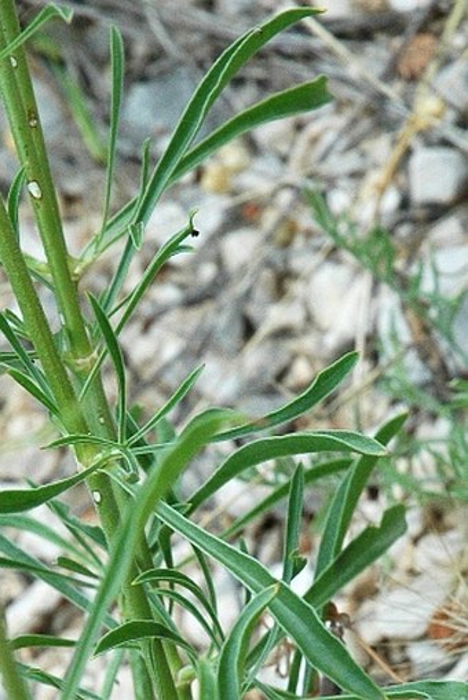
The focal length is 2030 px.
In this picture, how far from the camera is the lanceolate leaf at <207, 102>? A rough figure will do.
approx. 40 cm

